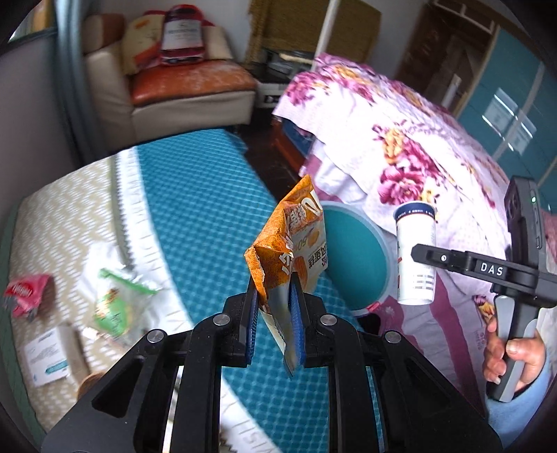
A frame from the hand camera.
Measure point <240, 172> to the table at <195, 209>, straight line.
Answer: Roughly 10.5 centimetres.
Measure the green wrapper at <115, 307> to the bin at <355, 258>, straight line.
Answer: Roughly 48.2 centimetres.
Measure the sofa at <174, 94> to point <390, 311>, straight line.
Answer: Roughly 120.1 centimetres.
